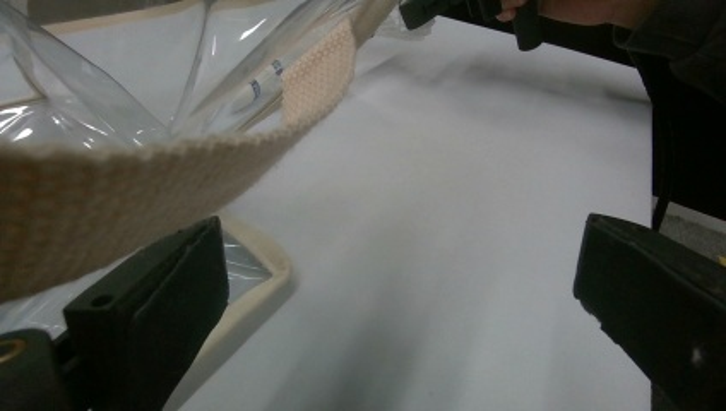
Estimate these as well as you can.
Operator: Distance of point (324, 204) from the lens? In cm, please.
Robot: Around 21.2 centimetres
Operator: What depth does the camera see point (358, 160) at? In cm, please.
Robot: Around 25.0 centimetres
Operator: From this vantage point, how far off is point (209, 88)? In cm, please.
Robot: Around 30.2 centimetres
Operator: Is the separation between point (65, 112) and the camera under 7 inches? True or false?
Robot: False
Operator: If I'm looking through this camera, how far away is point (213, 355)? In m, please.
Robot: Around 0.137 metres
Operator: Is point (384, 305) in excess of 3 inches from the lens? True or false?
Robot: True
